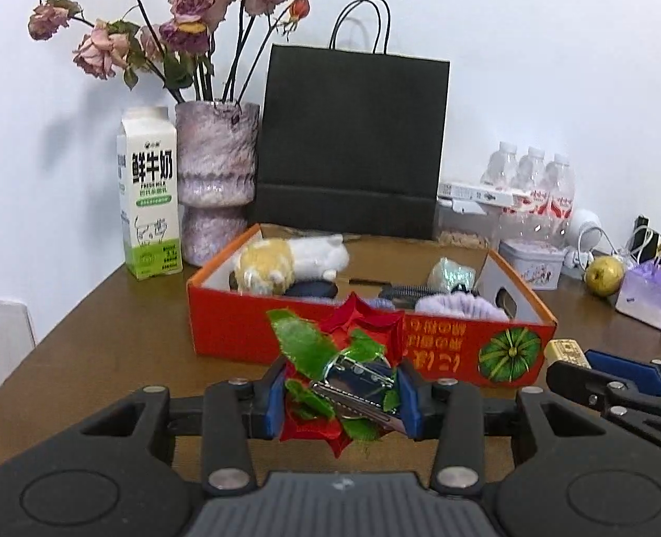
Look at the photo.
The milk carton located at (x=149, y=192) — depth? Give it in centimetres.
It's 47.7 centimetres away.

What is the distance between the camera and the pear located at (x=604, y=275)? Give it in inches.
I'd estimate 21.2 inches.

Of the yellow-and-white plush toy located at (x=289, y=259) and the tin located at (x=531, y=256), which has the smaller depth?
The yellow-and-white plush toy is closer to the camera.

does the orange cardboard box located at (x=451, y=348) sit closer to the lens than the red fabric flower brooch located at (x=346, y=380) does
no

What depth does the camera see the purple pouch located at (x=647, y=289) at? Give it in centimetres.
I'd say 45.8 centimetres.

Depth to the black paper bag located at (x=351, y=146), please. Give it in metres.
The depth is 0.519 metres.

